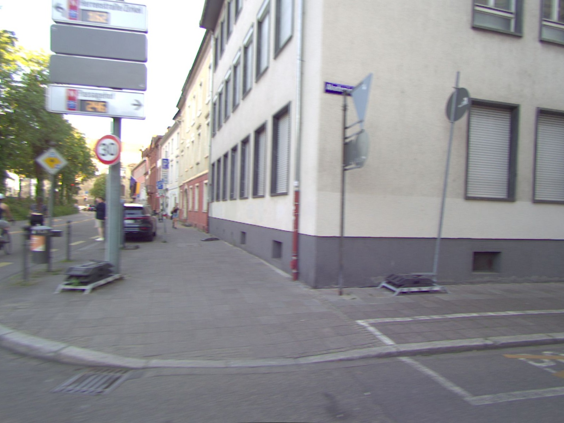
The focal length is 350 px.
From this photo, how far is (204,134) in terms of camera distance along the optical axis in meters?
21.8

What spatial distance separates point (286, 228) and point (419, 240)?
9.26 feet

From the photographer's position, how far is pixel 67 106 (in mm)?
6663

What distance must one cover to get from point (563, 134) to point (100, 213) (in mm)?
16579

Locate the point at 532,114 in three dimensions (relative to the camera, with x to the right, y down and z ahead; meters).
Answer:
(5.86, -2.19, 8.19)

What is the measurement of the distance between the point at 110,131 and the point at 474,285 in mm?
7757

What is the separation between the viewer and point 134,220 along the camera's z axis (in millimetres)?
14357

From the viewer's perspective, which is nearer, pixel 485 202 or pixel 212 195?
pixel 485 202

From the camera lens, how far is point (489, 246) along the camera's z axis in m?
7.85

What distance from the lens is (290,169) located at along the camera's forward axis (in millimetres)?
7743

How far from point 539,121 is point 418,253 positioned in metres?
4.37

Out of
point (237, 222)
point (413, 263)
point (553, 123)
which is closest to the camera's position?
point (413, 263)

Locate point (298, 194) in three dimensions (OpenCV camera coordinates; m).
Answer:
(0.34, -0.33, 7.23)

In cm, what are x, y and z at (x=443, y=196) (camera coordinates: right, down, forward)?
(336, -31, 724)

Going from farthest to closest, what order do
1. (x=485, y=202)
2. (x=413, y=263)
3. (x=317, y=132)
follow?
(x=485, y=202) > (x=413, y=263) > (x=317, y=132)

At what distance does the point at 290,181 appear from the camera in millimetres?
7693

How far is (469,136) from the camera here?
7.61 meters

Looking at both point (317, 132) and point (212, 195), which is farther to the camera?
point (212, 195)

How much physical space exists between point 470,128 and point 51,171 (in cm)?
906

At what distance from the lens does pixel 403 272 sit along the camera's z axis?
6.49m

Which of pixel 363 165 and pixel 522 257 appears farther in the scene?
pixel 522 257

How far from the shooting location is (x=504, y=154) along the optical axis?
783 cm

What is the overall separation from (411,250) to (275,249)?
337 cm
